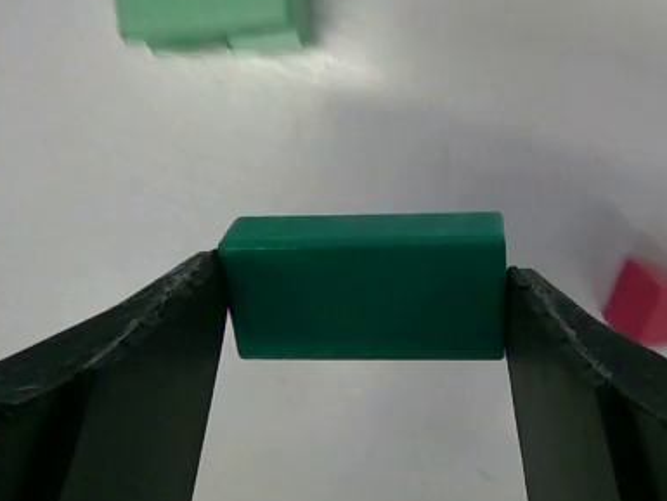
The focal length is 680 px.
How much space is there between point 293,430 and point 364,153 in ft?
0.442

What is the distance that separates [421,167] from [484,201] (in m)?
0.031

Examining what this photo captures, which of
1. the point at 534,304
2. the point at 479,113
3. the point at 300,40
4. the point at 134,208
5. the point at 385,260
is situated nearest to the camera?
the point at 534,304

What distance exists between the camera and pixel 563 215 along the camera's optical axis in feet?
0.946

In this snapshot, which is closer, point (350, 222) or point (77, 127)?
point (350, 222)

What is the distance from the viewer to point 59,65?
0.292 meters

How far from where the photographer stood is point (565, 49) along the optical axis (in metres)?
0.270

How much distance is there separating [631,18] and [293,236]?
199mm

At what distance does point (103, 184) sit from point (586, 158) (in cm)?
20.9

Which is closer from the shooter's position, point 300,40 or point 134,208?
point 300,40

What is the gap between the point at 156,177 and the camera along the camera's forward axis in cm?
30.1

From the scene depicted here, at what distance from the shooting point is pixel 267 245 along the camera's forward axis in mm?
145

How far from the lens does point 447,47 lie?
0.901 feet

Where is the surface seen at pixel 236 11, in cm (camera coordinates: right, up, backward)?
(-3.2, 7.9, -22.2)

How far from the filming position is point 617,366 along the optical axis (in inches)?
3.39

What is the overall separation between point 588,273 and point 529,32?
10.8 centimetres

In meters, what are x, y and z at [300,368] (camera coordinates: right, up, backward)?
(-0.014, -0.053, -0.319)

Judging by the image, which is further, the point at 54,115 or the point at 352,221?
the point at 54,115

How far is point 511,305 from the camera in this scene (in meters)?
0.136

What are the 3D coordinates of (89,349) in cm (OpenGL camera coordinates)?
(-3.3, -1.3, -9.7)

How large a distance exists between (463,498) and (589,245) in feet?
0.445

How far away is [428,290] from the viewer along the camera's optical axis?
14.3 cm

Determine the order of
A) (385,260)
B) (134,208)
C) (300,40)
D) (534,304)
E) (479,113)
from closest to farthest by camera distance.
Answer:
(534,304)
(385,260)
(300,40)
(479,113)
(134,208)
